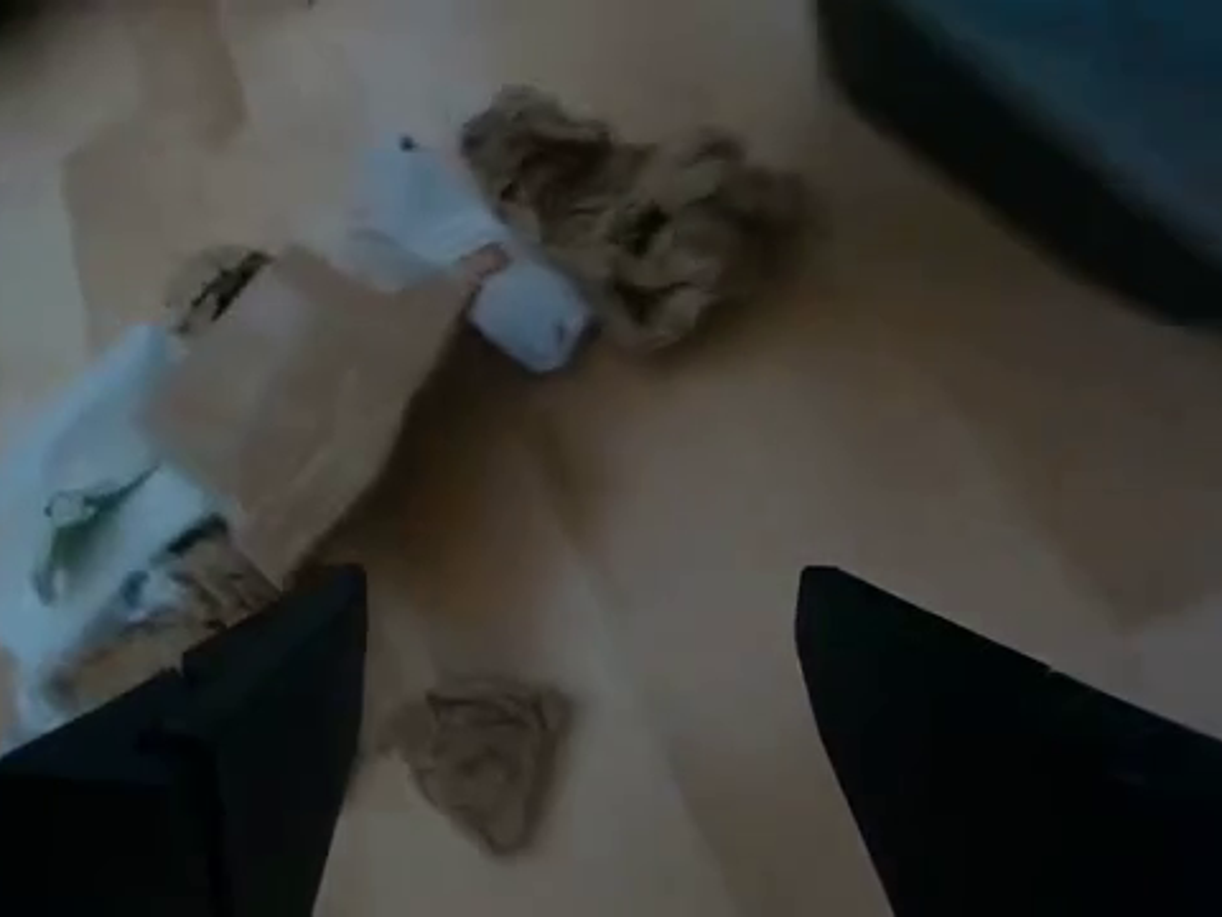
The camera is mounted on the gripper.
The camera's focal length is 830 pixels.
gripper opening for the small brown scrap = 4.1 cm.
depth at the small brown scrap = 17.8 cm.
